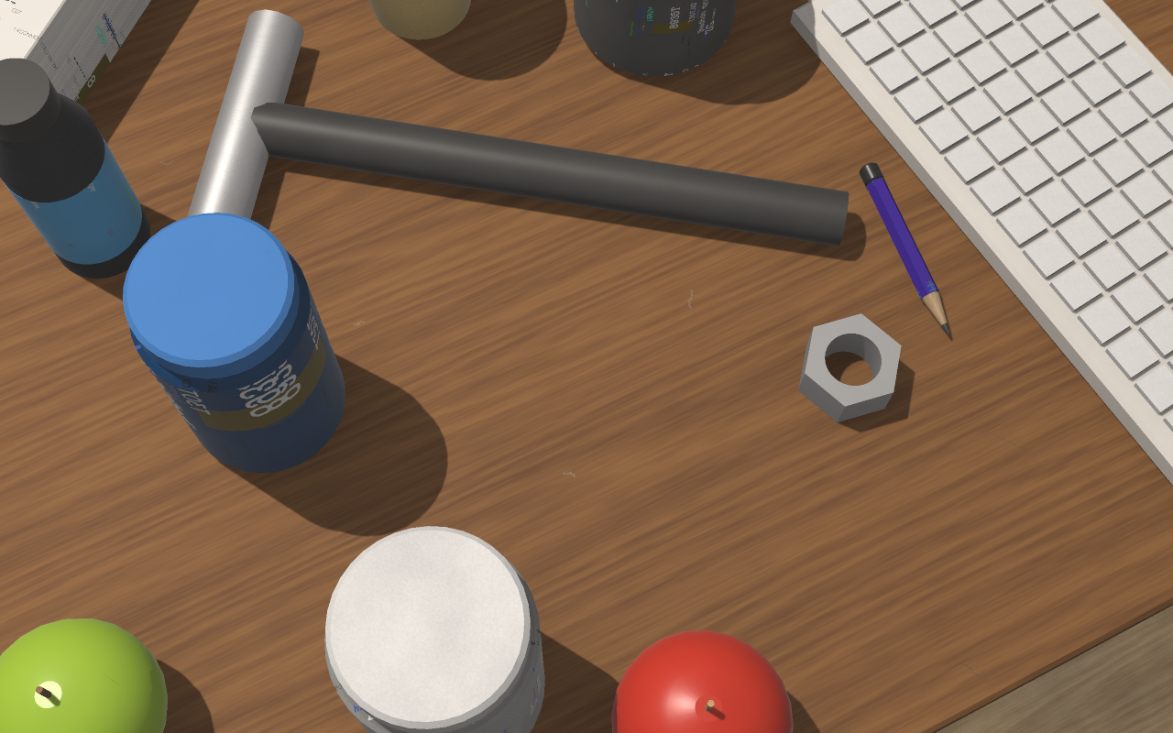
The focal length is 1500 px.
- What distance is there between the bottle at pixel 66,175 and the nut at pixel 861,344? Answer in centimeters.
- Approx. 34.1 cm.
- What's the distance to the spot at 896,351 from the camera position? Answer in centimeters.
- Approx. 64.8 cm.
- Give me the range from the camera to the nut at pixel 861,344. Answer in centimeters.
- Approx. 65.9 cm.
- what is distance of the spot at 766,475 to the camera
Answer in centimeters.
- Approx. 64.8 cm.
- Estimate depth: the bottle at pixel 66,175. Answer in centimeters.
- Approx. 60.2 cm.
- How far from the camera would you say the hammer at pixel 474,158 is? Answer in centimeters.
- Approx. 67.7 cm.
- What's the depth to the spot at 824,366? Answer in centimeters.
- Approx. 64.5 cm.
- From this vantage point, how far off is the spot at 1170,134? Answer in centimeters.
- Approx. 69.4 cm.
